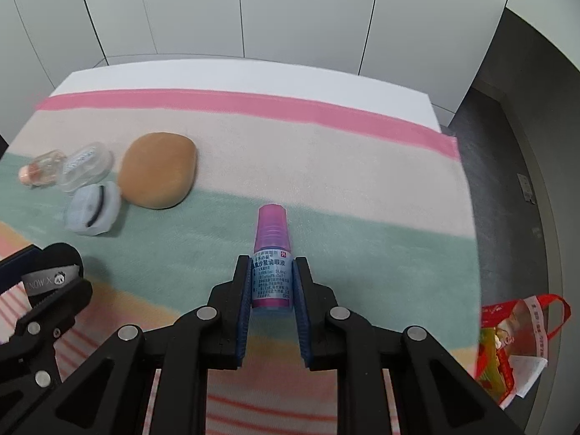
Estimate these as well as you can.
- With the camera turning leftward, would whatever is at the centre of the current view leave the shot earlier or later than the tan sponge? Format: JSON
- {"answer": "earlier"}
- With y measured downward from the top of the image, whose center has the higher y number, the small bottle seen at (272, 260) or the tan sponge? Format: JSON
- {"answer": "the small bottle"}
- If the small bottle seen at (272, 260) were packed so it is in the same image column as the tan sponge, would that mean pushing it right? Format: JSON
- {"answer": "no"}
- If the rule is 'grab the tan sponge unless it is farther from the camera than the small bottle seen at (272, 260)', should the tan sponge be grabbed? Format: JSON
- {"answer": "no"}
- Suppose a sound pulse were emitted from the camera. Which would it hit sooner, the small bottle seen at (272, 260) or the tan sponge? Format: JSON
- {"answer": "the small bottle"}
